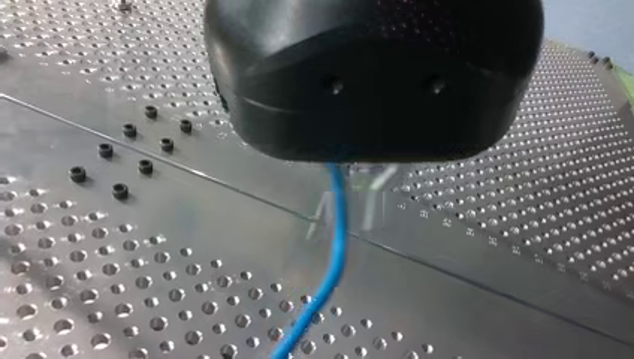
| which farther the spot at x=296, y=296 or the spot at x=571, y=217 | the spot at x=571, y=217 |
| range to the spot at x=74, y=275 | 250 mm |
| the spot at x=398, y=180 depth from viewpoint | 402 mm |
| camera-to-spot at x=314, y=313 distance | 275 mm |
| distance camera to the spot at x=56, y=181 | 294 mm |
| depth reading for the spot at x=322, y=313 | 277 mm |
